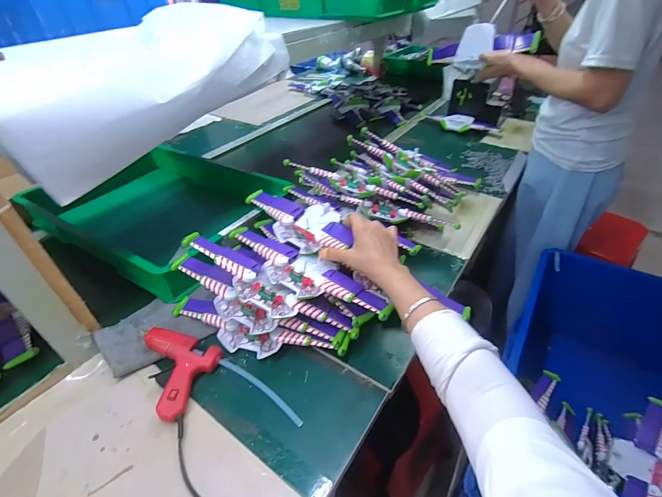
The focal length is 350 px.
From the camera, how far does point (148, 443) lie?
0.438 meters

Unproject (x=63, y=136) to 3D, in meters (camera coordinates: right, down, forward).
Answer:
(-0.320, -0.134, 0.413)

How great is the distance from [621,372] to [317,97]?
1415 mm

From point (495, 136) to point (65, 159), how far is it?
45.69 inches

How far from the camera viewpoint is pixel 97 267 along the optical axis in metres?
0.846

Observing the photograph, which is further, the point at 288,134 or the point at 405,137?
the point at 288,134

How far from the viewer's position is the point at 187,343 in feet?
1.702

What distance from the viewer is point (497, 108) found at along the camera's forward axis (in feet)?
3.896

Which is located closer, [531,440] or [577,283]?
[531,440]

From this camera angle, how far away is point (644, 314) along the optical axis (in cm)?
91.4

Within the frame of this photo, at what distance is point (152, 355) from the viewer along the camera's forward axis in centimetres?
52.9

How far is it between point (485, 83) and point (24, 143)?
124.5 centimetres

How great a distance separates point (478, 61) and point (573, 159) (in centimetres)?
34.3

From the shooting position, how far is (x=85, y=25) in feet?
3.726

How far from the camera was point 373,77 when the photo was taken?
1823 millimetres

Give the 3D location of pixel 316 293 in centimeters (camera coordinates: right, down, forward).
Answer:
(-2.2, 6.7, 51.5)

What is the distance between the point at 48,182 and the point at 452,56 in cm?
95.7

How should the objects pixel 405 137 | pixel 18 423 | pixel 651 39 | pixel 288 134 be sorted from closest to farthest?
pixel 18 423
pixel 651 39
pixel 405 137
pixel 288 134

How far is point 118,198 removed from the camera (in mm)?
913

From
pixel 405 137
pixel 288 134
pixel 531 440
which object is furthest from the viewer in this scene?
pixel 288 134

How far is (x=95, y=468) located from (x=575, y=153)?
42.90 inches

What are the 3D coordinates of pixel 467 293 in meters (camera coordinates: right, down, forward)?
(0.497, 0.162, 1.259)

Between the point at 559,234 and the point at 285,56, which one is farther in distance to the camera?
the point at 559,234
